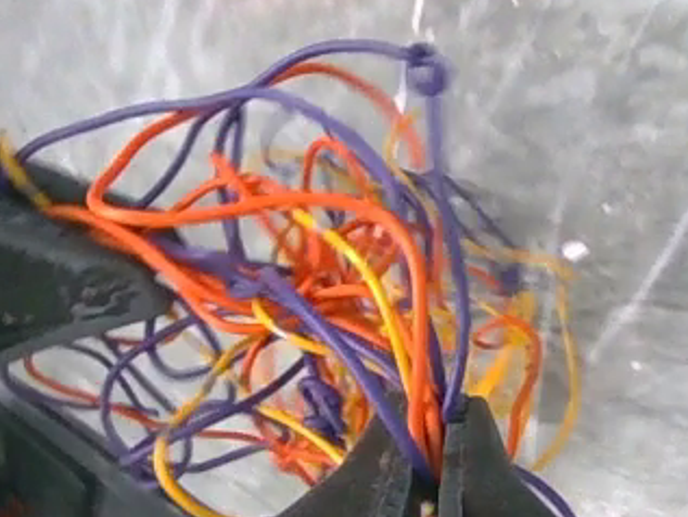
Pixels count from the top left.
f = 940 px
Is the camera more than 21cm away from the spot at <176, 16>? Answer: Yes
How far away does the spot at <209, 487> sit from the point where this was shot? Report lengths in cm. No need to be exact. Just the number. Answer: 39
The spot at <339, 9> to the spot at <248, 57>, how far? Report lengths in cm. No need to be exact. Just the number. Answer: 6
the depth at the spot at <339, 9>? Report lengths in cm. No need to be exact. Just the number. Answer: 35
